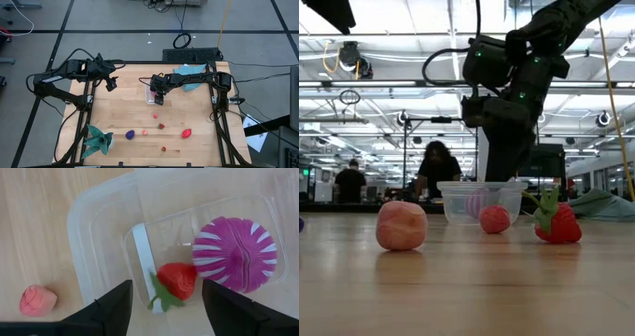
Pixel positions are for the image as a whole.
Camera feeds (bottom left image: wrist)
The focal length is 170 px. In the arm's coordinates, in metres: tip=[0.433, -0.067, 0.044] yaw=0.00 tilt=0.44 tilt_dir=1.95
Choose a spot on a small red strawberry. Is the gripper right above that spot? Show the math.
Small red strawberry: pixel (176, 280)
Spot straight below the gripper: (169, 283)
Gap right in the image ≈ 0.006 m
Gap up in the image ≈ 0.002 m
Image right, in the arm's axes = (cos(yaw), sin(yaw)) = (cos(0.00), sin(0.00)) = (1.000, 0.000)
Image up, in the arm's axes = (-sin(yaw), cos(yaw)) = (0.000, 1.000)
Move = gap right × image right + gap up × image up = 0.006 × (1.000, 0.000) + 0.002 × (0.000, 1.000) = (0.006, 0.002) m
Goal = tip + move = (0.433, -0.067) + (0.006, 0.002) = (0.439, -0.065) m
Distance to move = √(0.006² + 0.002²) = 0.006 m
Lined up (within 0.02 m)? 0.006 < 0.02, so yes
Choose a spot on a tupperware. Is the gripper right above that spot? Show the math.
Tupperware: pixel (94, 240)
Spot straight below the gripper: (169, 283)
Gap right in the image ≈ -0.074 m
Gap up in the image ≈ 0.037 m
Image right, in the arm's axes = (cos(yaw), sin(yaw)) = (cos(0.00), sin(0.00)) = (1.000, 0.000)
Image up, in the arm's axes = (-sin(yaw), cos(yaw)) = (0.000, 1.000)
Move = gap right × image right + gap up × image up = -0.074 × (1.000, 0.000) + 0.037 × (0.000, 1.000) = (-0.074, 0.037) m
Goal = tip + move = (0.433, -0.067) + (-0.074, 0.037) = (0.359, -0.030) m
Distance to move = √((-0.074)² + 0.037²) = 0.083 m
Lined up (within 0.02 m)? 0.083 ≥ 0.02, so no
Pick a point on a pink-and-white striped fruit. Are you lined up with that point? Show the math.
Pink-and-white striped fruit: pixel (237, 253)
Spot straight below the gripper: (169, 283)
Gap right in the image ≈ 0.044 m
Gap up in the image ≈ 0.021 m
Image right, in the arm's axes = (cos(yaw), sin(yaw)) = (cos(0.00), sin(0.00)) = (1.000, 0.000)
Image up, in the arm's axes = (-sin(yaw), cos(yaw)) = (0.000, 1.000)
Move = gap right × image right + gap up × image up = 0.044 × (1.000, 0.000) + 0.021 × (0.000, 1.000) = (0.044, 0.021) m
Goal = tip + move = (0.433, -0.067) + (0.044, 0.021) = (0.477, -0.046) m
Distance to move = √(0.044² + 0.021²) = 0.049 m
Lined up (within 0.02 m)? 0.049 ≥ 0.02, so no
